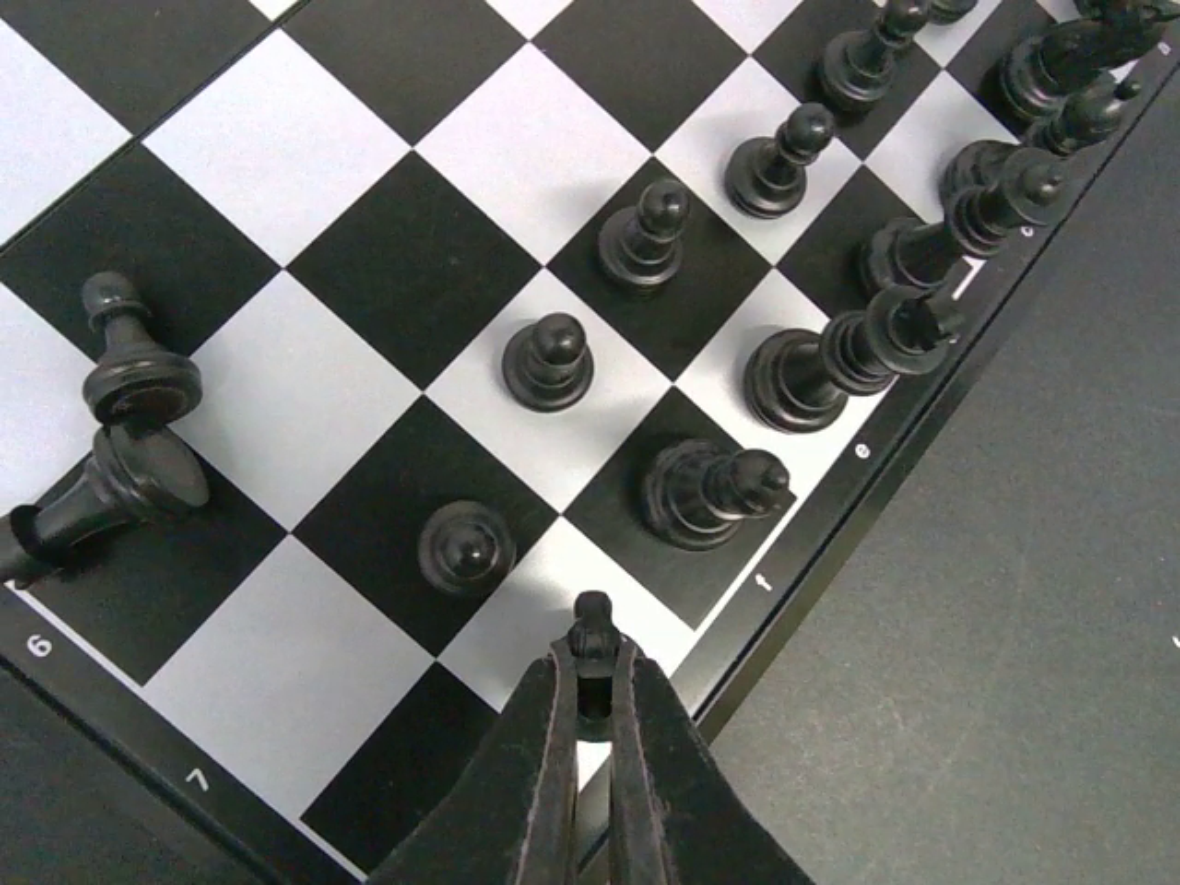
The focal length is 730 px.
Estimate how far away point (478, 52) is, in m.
0.133
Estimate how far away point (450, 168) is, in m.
0.129
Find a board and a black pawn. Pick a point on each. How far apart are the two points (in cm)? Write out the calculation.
Board: pixel (342, 192), depth ≈ 12.5 cm
Black pawn: pixel (767, 166), depth ≈ 13.1 cm
Difference in the image plane ≈ 7.6 cm
Depth difference = 13.1 - 12.5 = 0.6 cm
Straight-line distance = √(difference in the image plane² + depth difference²) = √(7.6² + 0.6²) = 7.6 cm
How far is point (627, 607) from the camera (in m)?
0.125
